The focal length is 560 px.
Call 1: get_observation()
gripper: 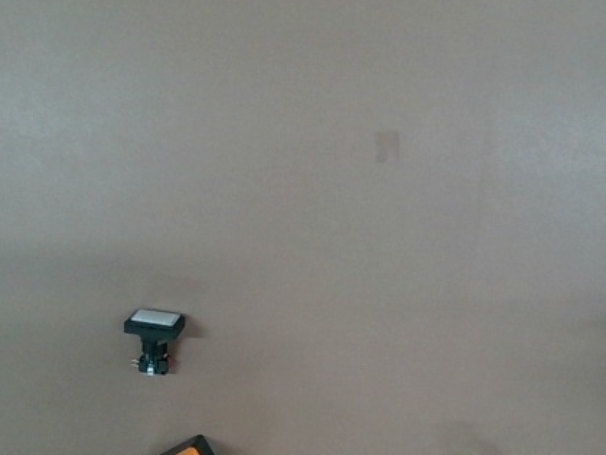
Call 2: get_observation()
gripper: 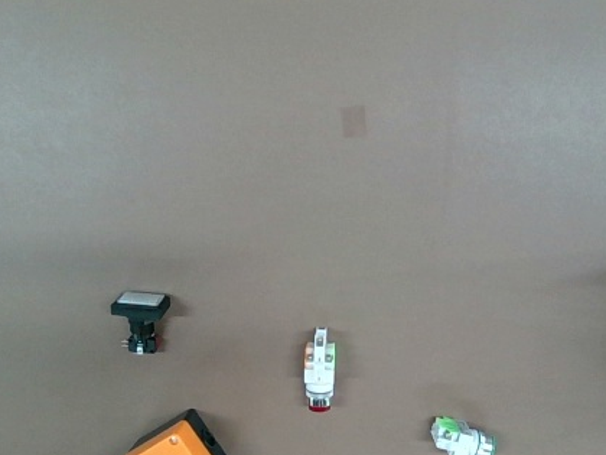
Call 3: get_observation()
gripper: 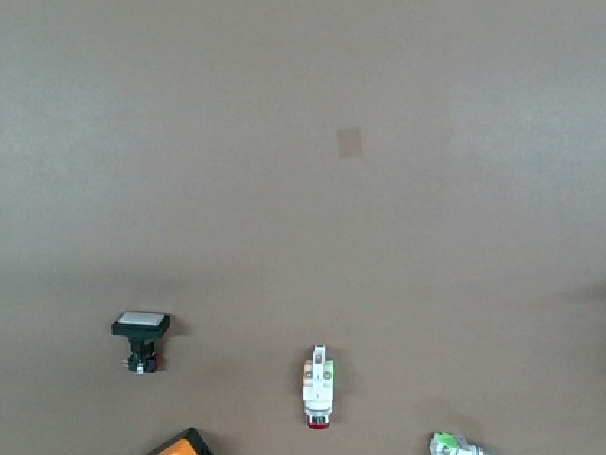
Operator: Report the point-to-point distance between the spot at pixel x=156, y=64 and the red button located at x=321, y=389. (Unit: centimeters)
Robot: They're about 35.9 centimetres apart.
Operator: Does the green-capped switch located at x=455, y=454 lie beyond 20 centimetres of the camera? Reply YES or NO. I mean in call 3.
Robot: YES
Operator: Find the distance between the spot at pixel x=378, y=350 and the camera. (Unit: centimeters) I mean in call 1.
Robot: Approximately 54.5 centimetres.
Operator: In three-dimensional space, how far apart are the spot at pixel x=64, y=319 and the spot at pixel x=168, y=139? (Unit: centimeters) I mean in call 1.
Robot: Around 20.8 centimetres, point to point.
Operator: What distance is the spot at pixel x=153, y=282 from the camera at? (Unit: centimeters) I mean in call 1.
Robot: The spot at pixel x=153, y=282 sits about 55.9 centimetres away.
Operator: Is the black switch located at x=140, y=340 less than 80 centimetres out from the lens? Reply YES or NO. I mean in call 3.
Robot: YES
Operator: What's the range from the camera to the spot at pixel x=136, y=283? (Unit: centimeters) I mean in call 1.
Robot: The camera is 56.0 centimetres from the spot at pixel x=136, y=283.
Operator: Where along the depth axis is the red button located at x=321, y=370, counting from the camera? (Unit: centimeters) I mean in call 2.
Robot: About 54.4 centimetres.
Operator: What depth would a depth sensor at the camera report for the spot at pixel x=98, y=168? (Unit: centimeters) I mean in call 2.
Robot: Close to 57.5 centimetres.
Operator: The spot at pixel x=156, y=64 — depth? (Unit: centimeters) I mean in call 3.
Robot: The depth is 57.0 centimetres.
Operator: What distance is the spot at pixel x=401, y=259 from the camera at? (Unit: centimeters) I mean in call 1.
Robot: 53.7 centimetres, roughly.
